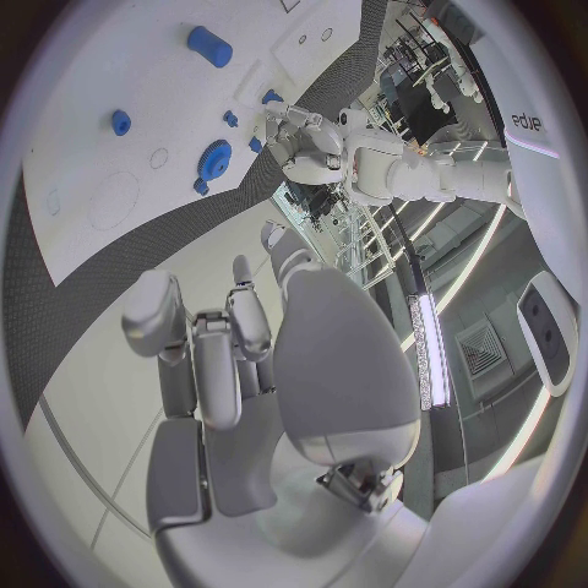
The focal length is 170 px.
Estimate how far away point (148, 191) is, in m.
0.153
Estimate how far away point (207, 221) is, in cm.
40.9
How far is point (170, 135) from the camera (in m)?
0.123
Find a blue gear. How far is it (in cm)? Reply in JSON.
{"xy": [214, 159], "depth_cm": 20.8}
